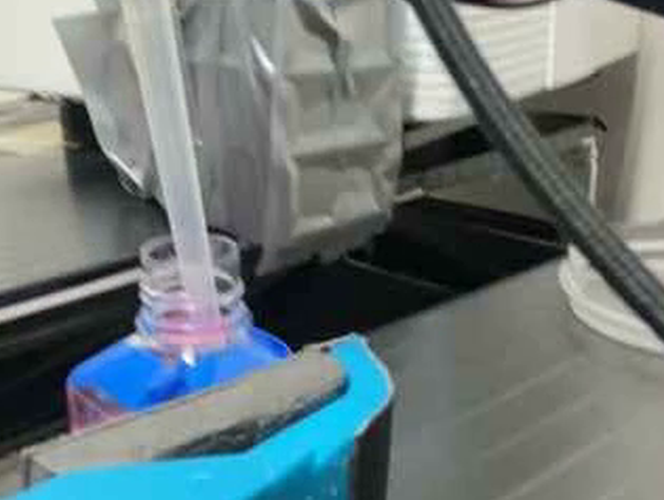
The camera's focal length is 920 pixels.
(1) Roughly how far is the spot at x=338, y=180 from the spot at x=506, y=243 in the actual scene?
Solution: 13.4 inches.
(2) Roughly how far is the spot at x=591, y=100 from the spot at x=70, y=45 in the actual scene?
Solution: 17.2 inches.
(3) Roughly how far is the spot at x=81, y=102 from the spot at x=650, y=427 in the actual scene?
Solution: 17.9 inches.
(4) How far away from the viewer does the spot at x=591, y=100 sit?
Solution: 29.9 inches.
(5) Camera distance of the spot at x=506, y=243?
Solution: 29.4 inches.
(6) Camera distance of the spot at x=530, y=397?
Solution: 11.1 inches.
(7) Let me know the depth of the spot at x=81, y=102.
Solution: 24.0 inches.
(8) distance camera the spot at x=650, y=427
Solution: 10.4 inches.
